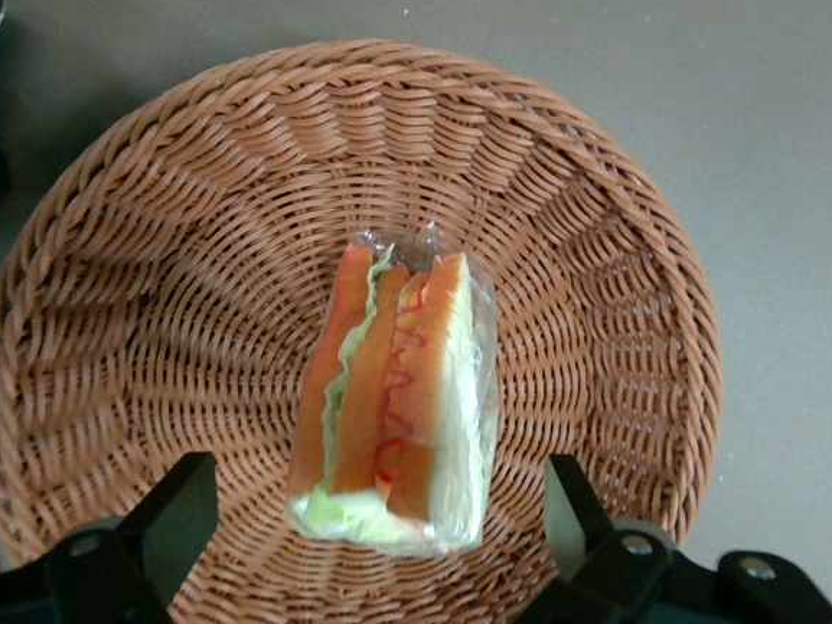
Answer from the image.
Prompt: Rotating the image by a half turn, which half holds the basket at (x=594, y=221), left or right?
Response: left

Prompt: Which way should the camera pan to push the basket at (x=594, y=221) out of the frame as quickly as possible: left or right?
Response: left

